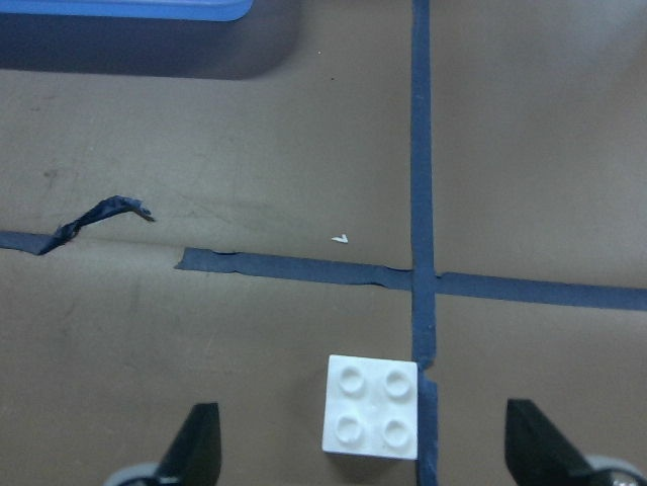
In the wrist camera's image, what's the vertical gap between the white block and the gripper's pointing direction?
Up by 0.4 cm
What lateral correction lines the TCP up with the white block?
Right by 0.4 cm
Find the depth of the white block.
Roughly 16.4 cm
